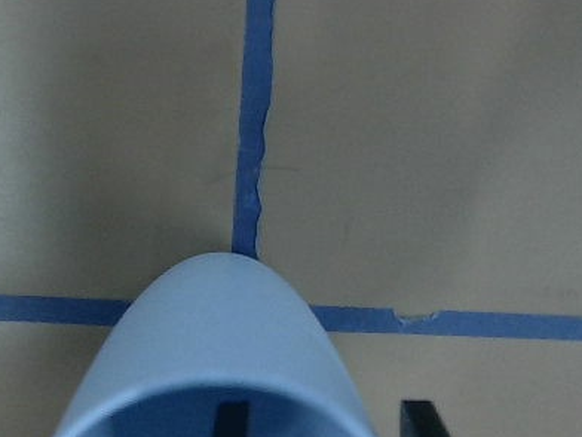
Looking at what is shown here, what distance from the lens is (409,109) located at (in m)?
0.230

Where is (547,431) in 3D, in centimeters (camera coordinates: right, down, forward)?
(9.8, 8.2, 27.0)

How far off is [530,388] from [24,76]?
0.696 ft

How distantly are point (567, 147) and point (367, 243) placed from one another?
7.6 cm

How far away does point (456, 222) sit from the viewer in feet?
0.797

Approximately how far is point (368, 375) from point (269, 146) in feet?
0.306

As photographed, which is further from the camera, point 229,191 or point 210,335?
point 229,191

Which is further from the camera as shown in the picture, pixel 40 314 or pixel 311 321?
pixel 40 314

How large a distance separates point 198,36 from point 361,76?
0.180 feet

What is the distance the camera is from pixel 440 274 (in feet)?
0.814

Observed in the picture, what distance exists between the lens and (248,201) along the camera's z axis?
235 millimetres

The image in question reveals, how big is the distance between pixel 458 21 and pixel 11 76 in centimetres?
14.5

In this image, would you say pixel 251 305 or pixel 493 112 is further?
pixel 493 112

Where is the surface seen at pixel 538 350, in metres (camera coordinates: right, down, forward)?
(0.091, 0.049, 0.260)

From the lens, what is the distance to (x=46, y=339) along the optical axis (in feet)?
0.799

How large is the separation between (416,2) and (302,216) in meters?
0.080

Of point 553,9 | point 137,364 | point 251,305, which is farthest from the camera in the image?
point 553,9

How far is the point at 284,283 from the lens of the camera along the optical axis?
0.767ft

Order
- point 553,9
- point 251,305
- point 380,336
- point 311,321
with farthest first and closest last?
point 380,336, point 553,9, point 311,321, point 251,305

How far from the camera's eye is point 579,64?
231mm

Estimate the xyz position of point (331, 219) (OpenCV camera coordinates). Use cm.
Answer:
(1.4, 0.0, 23.9)

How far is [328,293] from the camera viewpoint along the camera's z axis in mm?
247

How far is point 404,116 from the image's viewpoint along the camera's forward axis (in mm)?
231
